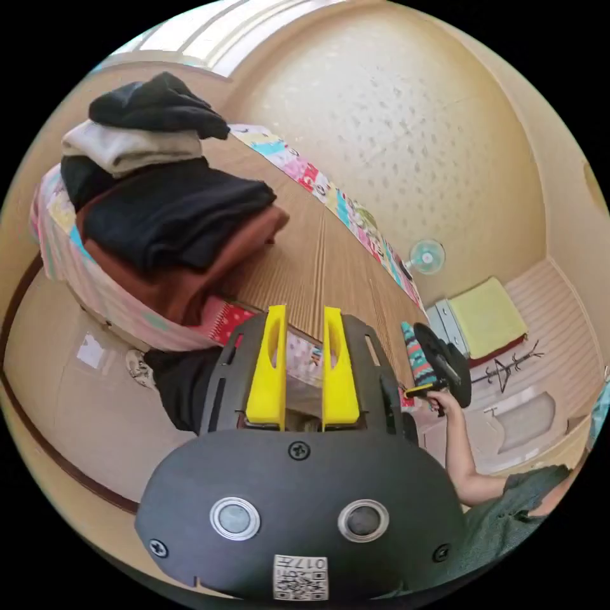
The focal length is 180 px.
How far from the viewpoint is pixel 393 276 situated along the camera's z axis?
132.1cm

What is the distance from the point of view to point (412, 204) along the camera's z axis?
1.518 meters

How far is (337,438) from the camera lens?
5.0 centimetres

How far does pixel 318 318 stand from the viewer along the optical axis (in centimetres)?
44.3

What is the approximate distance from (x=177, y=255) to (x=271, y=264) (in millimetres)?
242

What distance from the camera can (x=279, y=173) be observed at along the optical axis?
2.459 feet

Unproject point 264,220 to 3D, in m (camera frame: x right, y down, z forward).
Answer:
(-0.085, -0.181, 0.325)

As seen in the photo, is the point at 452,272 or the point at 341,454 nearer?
the point at 341,454

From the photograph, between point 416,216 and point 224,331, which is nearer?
point 224,331

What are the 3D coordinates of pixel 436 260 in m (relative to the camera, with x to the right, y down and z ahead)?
(1.377, -0.551, 1.578)

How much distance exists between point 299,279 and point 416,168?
188.7 cm

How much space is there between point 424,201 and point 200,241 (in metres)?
2.171

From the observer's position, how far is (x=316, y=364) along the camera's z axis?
15.58 inches

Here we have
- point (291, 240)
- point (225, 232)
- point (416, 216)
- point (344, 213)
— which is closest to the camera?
point (225, 232)

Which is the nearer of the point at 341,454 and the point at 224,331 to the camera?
the point at 341,454

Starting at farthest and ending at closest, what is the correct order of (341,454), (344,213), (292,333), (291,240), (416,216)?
(416,216)
(344,213)
(291,240)
(292,333)
(341,454)

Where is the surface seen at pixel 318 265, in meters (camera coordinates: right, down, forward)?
(0.035, -0.151, 0.568)

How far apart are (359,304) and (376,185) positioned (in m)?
1.534

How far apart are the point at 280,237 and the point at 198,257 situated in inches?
12.99

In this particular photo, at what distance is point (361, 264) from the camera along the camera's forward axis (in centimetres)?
89.2

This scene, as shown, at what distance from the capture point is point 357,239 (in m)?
1.092

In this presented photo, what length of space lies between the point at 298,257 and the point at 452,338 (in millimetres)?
2637

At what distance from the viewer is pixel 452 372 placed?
0.640 m
